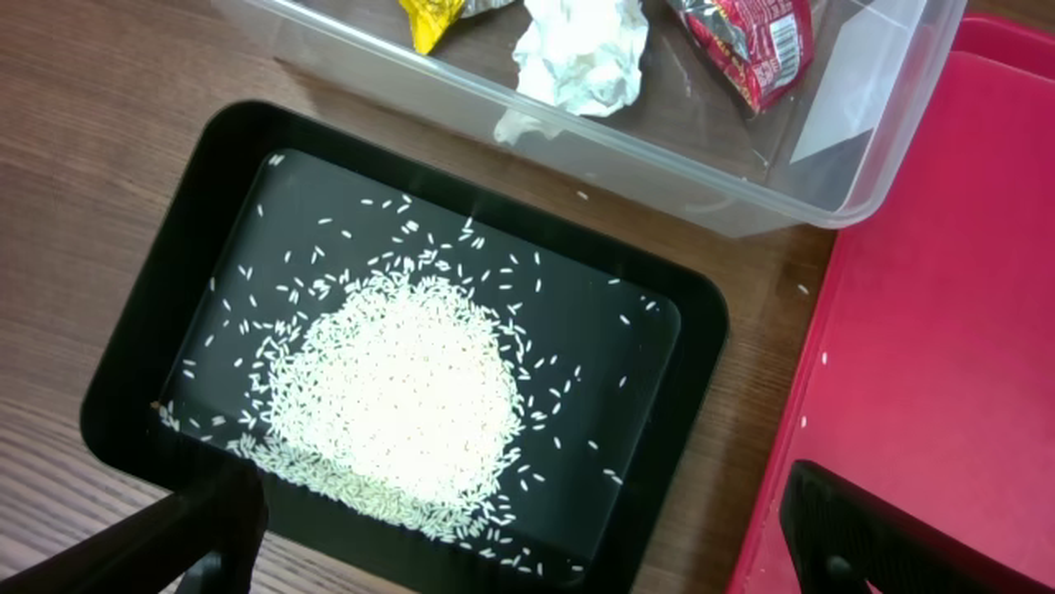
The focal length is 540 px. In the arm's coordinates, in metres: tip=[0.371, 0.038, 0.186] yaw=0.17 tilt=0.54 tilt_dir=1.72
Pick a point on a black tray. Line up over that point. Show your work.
Black tray: at (584, 522)
Where the gripper would land: (520, 392)
Error right in the image ≈ 0.034 m
Error up in the image ≈ -0.068 m
Image right, in the arm's axes = (cos(yaw), sin(yaw)) = (cos(0.17), sin(0.17)) = (0.986, 0.169)
Image up, in the arm's axes = (-sin(yaw), cos(yaw)) = (-0.169, 0.986)
Move = error right × image right + error up × image up = 0.034 × (0.986, 0.169) + (-0.068) × (-0.169, 0.986) = (0.045, -0.061) m
Goal = tip + move = (0.371, 0.038) + (0.045, -0.061) = (0.416, -0.023) m
Distance to move = √(0.045² + (-0.061)²) = 0.076 m
Lined up already (within 0.02 m)? 0.076 ≥ 0.02, so no
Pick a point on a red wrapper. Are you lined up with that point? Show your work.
Red wrapper: at (752, 33)
Where the gripper would land: (520, 392)
Error right in the image ≈ 0.107 m
Error up in the image ≈ 0.173 m
Image right, in the arm's axes = (cos(yaw), sin(yaw)) = (cos(0.17), sin(0.17)) = (0.986, 0.169)
Image up, in the arm's axes = (-sin(yaw), cos(yaw)) = (-0.169, 0.986)
Move = error right × image right + error up × image up = 0.107 × (0.986, 0.169) + 0.173 × (-0.169, 0.986) = (0.076, 0.189) m
Goal = tip + move = (0.371, 0.038) + (0.076, 0.189) = (0.447, 0.227) m
Distance to move = √(0.076² + 0.189²) = 0.204 m
Lined up (within 0.02 m)? 0.204 ≥ 0.02, so no
